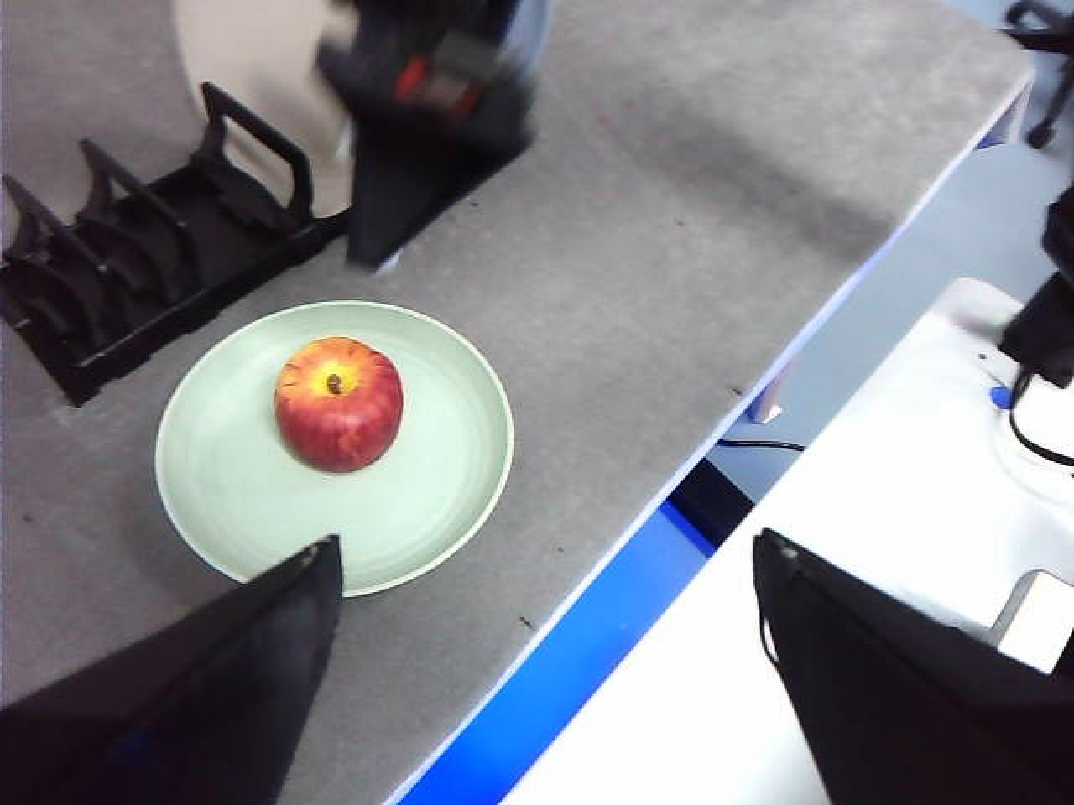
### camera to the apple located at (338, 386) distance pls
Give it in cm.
Roughly 41.6 centimeters.

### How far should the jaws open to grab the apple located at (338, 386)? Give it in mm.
Roughly 66 millimeters.

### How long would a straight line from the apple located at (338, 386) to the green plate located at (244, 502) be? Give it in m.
Roughly 0.093 meters.

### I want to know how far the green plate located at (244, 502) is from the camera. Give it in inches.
Roughly 17.4 inches.

